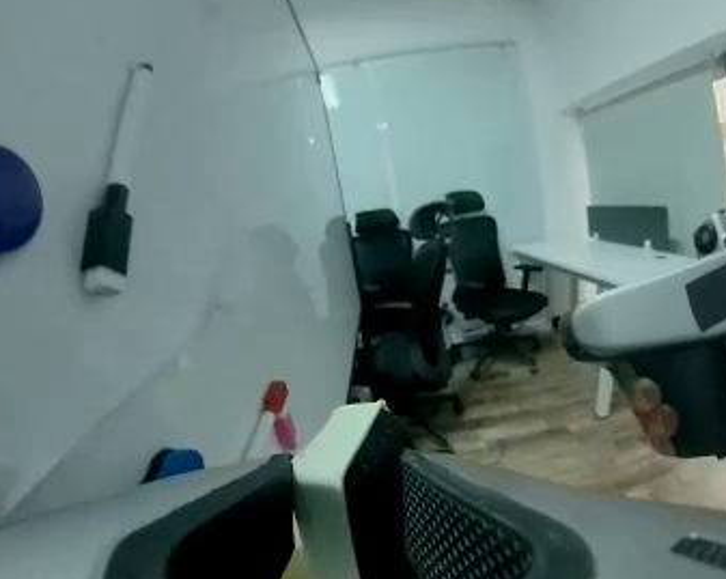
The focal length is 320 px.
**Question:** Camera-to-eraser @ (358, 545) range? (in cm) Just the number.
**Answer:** 9.6

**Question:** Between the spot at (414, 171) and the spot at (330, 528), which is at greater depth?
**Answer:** spot at (414, 171)

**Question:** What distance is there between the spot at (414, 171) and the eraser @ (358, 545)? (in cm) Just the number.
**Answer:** 256.9

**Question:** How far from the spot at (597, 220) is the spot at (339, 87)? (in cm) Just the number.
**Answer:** 215.3

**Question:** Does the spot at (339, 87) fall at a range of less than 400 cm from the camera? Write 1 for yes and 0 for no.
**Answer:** 1

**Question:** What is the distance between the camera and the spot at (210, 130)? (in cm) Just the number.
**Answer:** 19.6

